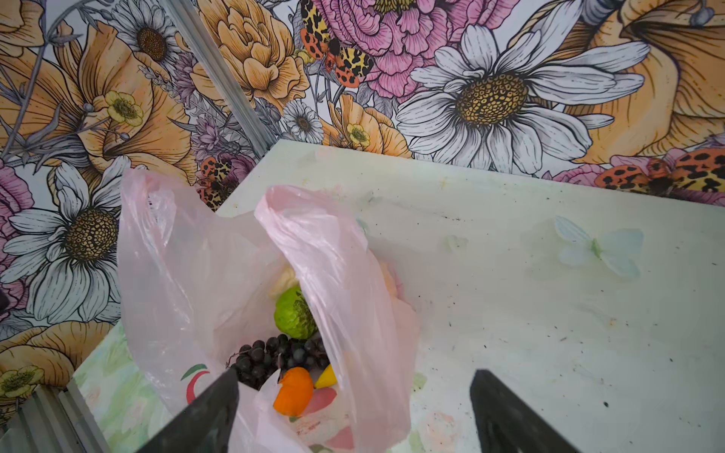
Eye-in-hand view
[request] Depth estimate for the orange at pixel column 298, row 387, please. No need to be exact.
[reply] approx. 32 centimetres
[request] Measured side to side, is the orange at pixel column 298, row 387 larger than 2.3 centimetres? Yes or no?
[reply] yes
